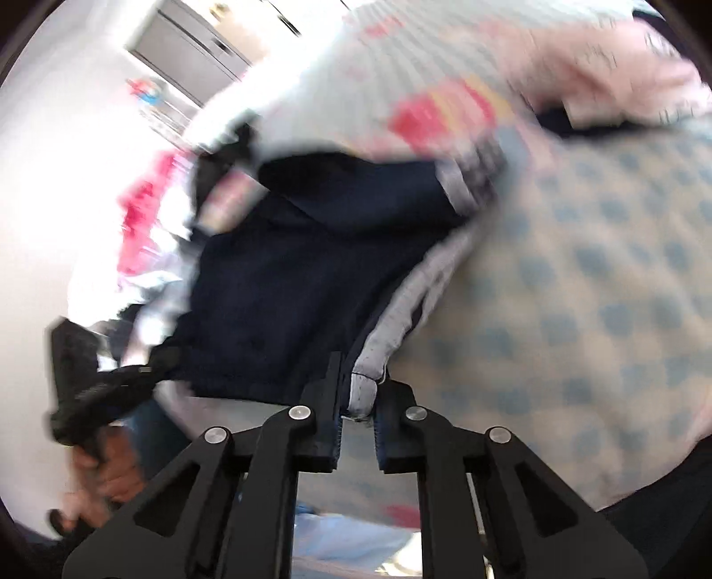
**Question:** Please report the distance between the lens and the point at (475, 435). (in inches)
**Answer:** 2.6

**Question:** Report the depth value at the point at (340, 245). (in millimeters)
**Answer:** 192

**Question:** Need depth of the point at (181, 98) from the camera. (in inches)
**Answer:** 70.7

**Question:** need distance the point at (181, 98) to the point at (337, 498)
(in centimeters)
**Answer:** 313.1

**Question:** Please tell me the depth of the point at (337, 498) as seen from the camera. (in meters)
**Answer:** 0.142

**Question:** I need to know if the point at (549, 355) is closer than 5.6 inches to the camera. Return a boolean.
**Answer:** true

